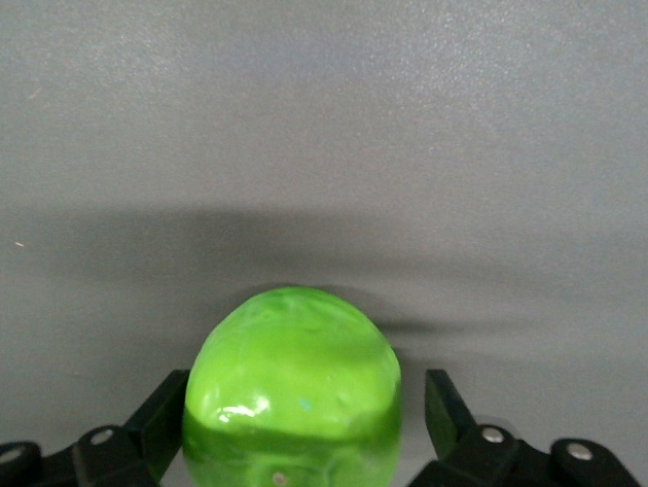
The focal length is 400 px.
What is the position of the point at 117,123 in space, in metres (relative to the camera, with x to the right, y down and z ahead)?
(-0.082, -0.048, 0.158)

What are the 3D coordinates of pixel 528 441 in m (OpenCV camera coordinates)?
(0.095, 0.092, 0.182)

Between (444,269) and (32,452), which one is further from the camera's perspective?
(444,269)

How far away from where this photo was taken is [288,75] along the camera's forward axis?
0.495ft

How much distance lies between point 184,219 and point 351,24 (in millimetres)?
100

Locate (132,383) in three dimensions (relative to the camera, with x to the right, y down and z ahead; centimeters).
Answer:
(-8.9, 6.5, 18.5)

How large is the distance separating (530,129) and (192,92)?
0.429ft

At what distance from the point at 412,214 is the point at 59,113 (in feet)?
0.483

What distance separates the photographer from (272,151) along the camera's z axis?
6.21 inches

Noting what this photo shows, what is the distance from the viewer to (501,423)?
0.181 meters

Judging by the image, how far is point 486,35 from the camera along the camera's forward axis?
0.474 ft

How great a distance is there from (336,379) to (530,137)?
0.116 meters

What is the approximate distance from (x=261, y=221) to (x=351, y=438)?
0.289ft

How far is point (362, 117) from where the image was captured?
0.503 ft

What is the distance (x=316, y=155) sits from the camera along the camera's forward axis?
0.157 meters

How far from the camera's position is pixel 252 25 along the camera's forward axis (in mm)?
148

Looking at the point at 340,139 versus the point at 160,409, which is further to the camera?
the point at 340,139

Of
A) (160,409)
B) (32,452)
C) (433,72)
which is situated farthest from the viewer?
(433,72)

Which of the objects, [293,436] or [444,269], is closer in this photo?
[293,436]

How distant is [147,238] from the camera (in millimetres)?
168

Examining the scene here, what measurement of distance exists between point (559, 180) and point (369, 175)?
7.5cm

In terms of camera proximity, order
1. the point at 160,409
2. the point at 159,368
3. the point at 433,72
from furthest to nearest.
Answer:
1. the point at 159,368
2. the point at 433,72
3. the point at 160,409

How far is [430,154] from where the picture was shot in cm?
15.5
